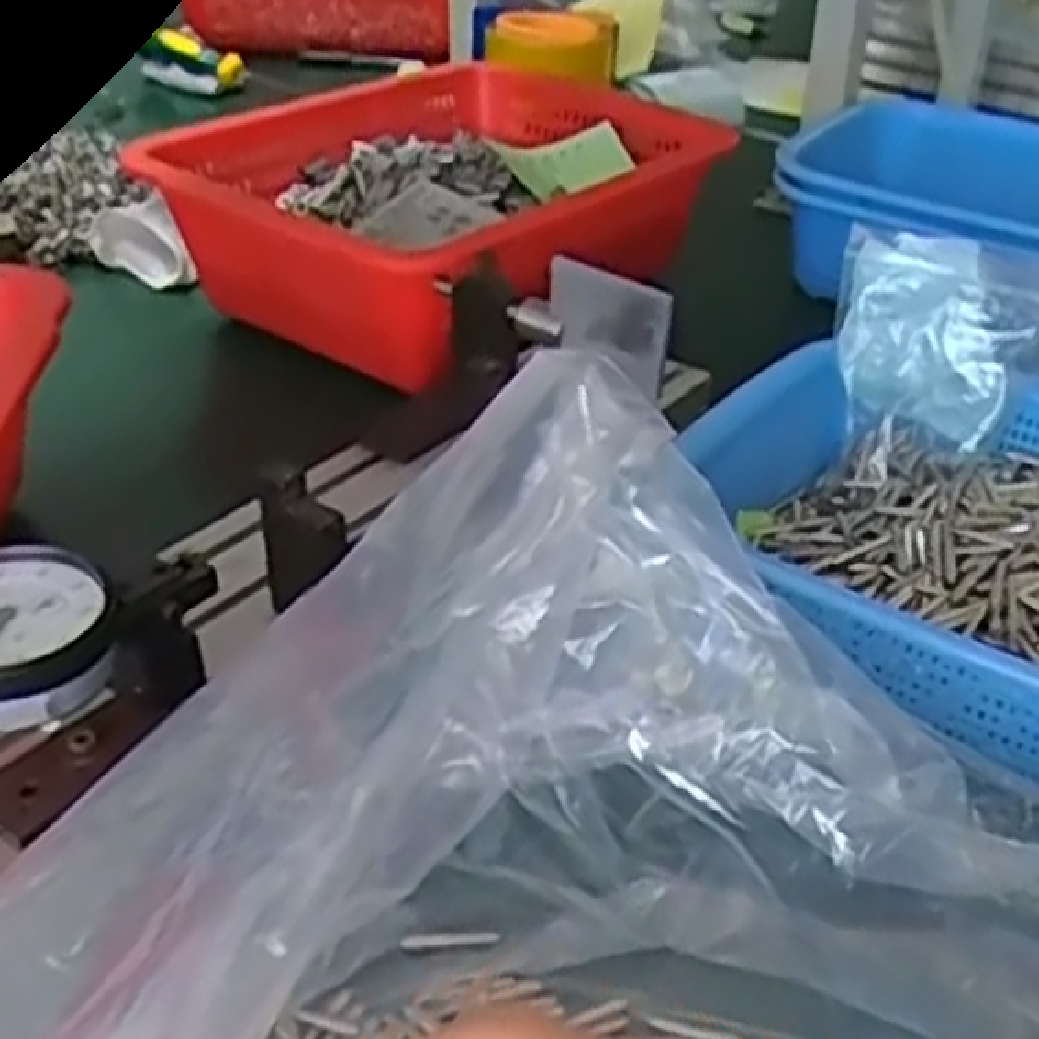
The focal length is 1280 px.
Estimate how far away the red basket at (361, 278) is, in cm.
77.3
